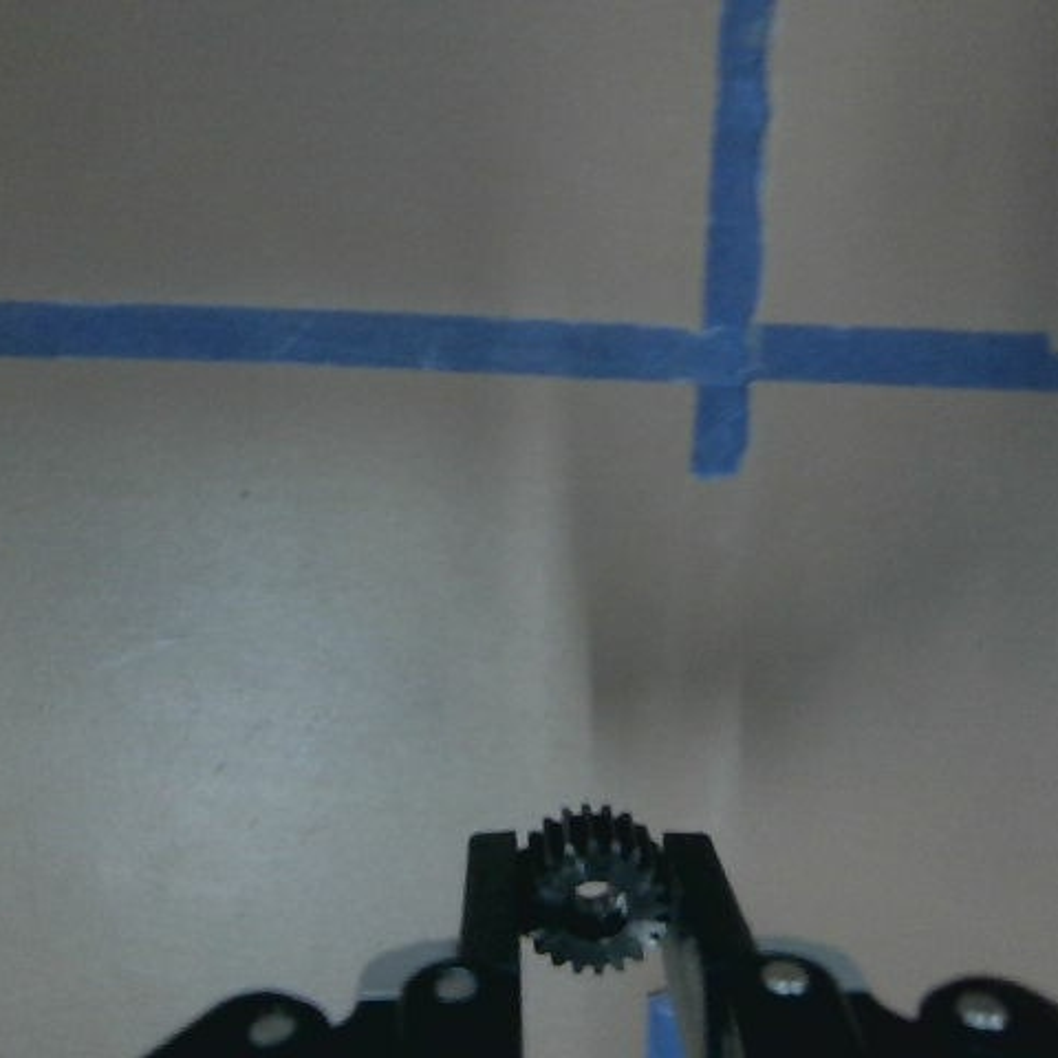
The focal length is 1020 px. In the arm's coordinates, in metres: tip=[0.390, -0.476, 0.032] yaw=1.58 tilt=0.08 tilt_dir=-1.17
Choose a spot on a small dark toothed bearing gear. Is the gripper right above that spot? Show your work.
Small dark toothed bearing gear: pixel (591, 893)
Spot straight below the gripper: (591, 904)
Gap right in the picture: about 0.000 m
Gap up in the picture: about 0.006 m
Picture right, in the arm's axes = (cos(yaw), sin(yaw)) = (cos(1.58), sin(1.58)) = (-0.009, 1.000)
Picture up, in the arm's axes = (-sin(yaw), cos(yaw)) = (-1.000, -0.009)
Move = gap right * picture right + gap up * picture up = 0.000 * (-0.009, 1.000) + 0.006 * (-1.000, -0.009) = (-0.006, 0.000) m
Target = tip + move = (0.390, -0.476) + (-0.006, 0.000) = (0.384, -0.476) m
Distance to move = sqrt((-0.006)^2 + 0.000^2) = 0.006 m
Lined up (within 0.02 m)? 0.006 < 0.02, so yes
